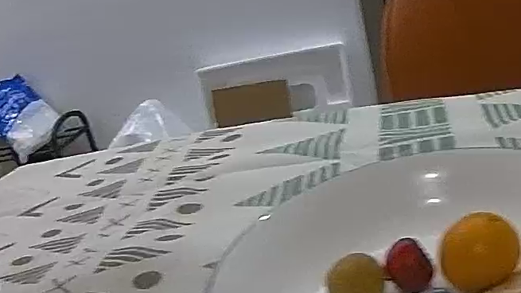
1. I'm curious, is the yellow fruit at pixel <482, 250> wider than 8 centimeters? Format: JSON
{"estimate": false}
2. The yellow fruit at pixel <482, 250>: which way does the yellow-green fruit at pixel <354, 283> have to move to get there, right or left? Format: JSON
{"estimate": "right"}
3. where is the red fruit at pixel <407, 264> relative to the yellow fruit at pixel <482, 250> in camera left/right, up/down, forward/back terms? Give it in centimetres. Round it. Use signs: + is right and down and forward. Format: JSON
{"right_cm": -3, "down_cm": 1, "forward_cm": 2}
